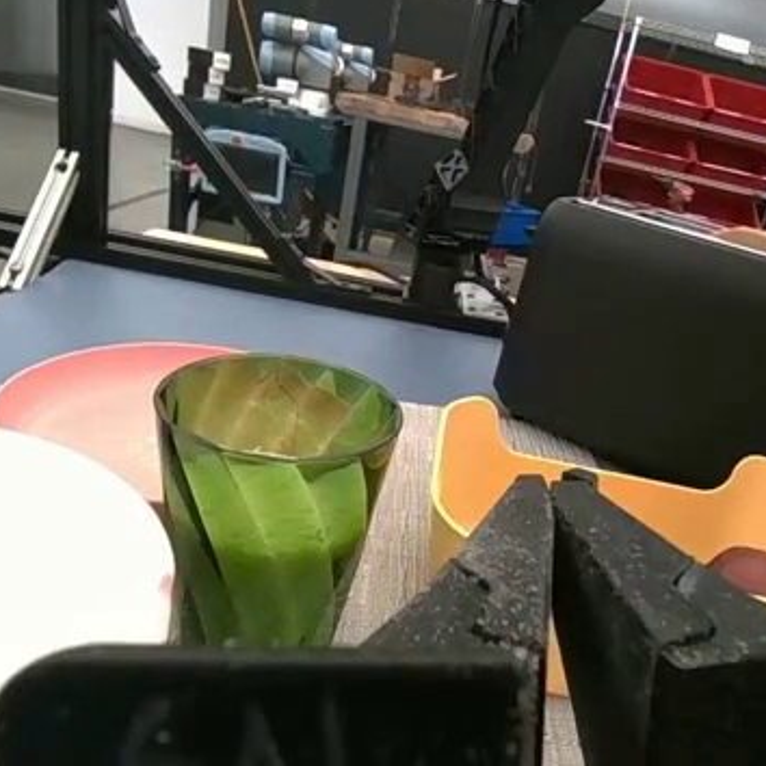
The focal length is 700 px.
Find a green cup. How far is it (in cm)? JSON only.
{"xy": [278, 423], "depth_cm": 29.8}
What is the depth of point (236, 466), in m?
0.22
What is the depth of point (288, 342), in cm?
60.1
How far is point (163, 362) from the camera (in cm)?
46.1
